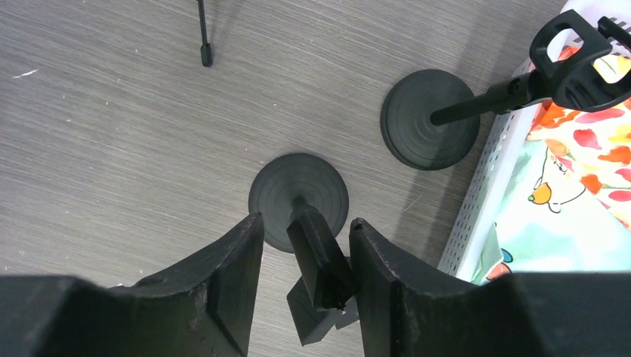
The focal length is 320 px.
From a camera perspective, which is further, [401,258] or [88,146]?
[88,146]

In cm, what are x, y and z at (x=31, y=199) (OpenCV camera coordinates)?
(-29.4, 1.8, 33.4)

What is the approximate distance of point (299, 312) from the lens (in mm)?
158

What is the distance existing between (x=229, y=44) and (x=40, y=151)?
22.7 cm

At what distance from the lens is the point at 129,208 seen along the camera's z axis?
34.3cm

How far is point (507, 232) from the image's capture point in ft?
1.034

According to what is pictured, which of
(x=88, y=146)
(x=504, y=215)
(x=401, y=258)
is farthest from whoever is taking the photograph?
(x=88, y=146)

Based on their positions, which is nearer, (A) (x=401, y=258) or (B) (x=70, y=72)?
(A) (x=401, y=258)

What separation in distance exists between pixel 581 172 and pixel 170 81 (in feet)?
1.485

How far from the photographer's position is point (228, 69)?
0.344 meters

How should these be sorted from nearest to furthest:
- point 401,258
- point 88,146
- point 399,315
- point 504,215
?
point 399,315 < point 401,258 < point 504,215 < point 88,146

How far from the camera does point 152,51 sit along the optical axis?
1.102 ft

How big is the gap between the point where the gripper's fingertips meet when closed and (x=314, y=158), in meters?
0.202

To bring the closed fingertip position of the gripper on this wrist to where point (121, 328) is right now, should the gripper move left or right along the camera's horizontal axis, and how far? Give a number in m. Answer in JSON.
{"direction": "left", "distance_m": 0.024}

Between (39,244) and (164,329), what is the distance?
0.391 m

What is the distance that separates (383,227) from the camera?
369 millimetres

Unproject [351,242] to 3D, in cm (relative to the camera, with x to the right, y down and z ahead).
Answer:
(1.7, 2.5, 13.8)

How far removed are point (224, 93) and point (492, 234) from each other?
0.958 feet

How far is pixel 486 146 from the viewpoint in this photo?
36.0cm

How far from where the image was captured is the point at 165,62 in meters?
0.338

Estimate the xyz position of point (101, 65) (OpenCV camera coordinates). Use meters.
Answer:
(-0.219, -0.123, 0.332)

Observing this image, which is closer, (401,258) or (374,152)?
(401,258)

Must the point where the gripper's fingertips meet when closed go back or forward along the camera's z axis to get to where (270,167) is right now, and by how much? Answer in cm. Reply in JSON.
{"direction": "forward", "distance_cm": 19.4}

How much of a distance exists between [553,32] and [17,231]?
0.490 m

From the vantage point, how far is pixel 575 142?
0.333 meters

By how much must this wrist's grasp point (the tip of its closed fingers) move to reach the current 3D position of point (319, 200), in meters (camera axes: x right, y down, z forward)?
(0.012, 0.001, 0.195)

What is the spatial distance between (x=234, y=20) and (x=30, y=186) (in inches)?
10.87
